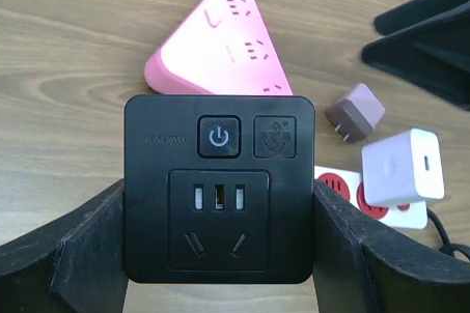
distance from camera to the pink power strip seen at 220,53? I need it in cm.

About 31.7 centimeters.

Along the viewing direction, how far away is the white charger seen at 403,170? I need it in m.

About 0.315 meters.

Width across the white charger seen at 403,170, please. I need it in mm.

About 61 millimeters.

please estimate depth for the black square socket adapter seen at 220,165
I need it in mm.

About 125 millimeters.

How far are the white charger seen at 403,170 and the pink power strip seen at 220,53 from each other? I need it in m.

About 0.169 meters.

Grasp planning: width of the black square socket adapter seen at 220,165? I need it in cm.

About 5.8 centimeters.

